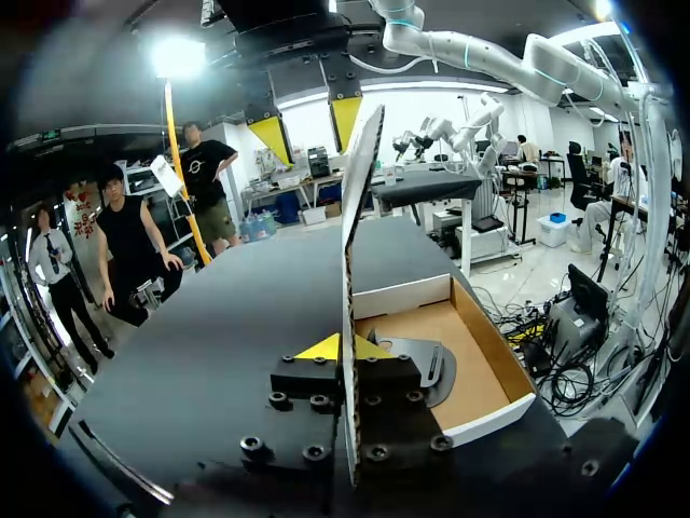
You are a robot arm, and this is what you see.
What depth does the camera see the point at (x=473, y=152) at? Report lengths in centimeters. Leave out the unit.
164.7
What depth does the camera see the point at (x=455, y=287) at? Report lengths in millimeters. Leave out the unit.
262
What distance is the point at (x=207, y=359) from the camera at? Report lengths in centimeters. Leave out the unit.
25.3
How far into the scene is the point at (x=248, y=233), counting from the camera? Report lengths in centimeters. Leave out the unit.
369.7
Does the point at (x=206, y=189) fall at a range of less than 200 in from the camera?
Yep.
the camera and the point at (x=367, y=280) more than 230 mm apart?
Yep.
